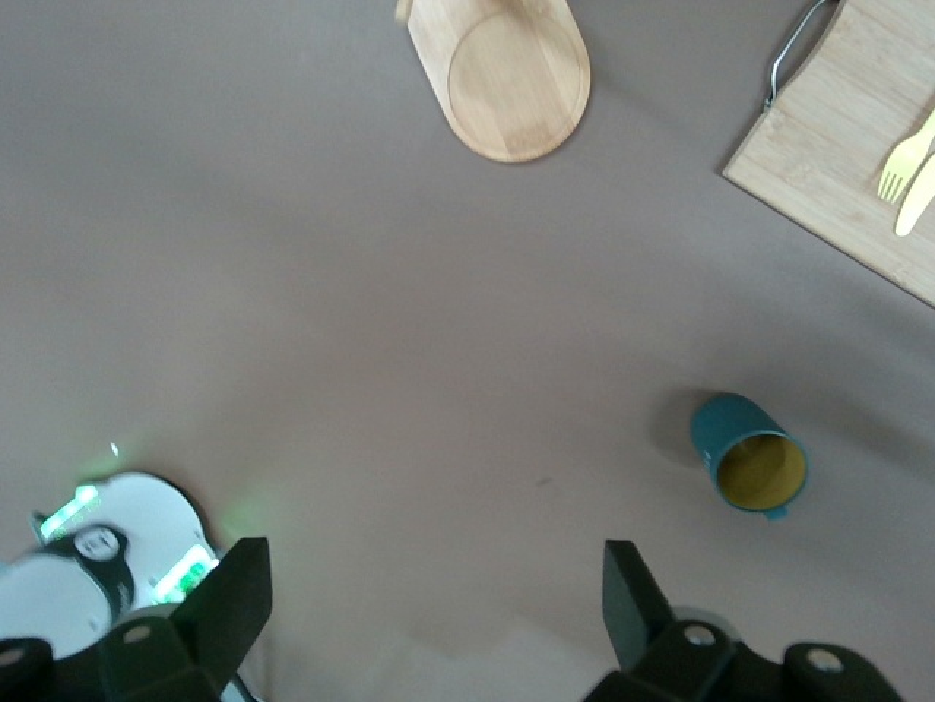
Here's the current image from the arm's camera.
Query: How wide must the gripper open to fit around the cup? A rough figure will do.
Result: Just about 8 cm.
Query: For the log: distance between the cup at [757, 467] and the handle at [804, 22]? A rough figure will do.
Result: I'd say 40 cm.
